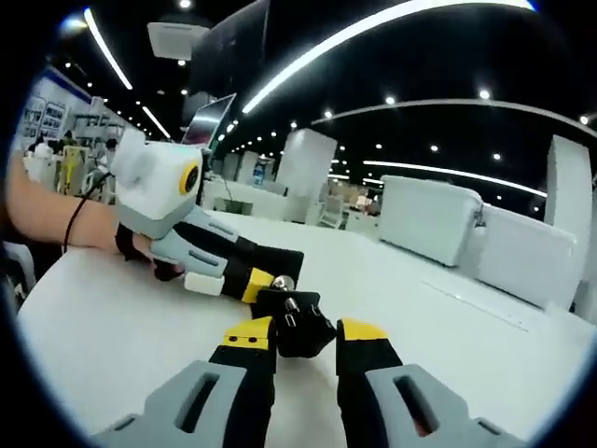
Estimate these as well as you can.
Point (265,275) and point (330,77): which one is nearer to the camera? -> point (265,275)
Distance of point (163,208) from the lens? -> 10.8 cm
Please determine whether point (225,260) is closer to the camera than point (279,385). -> no
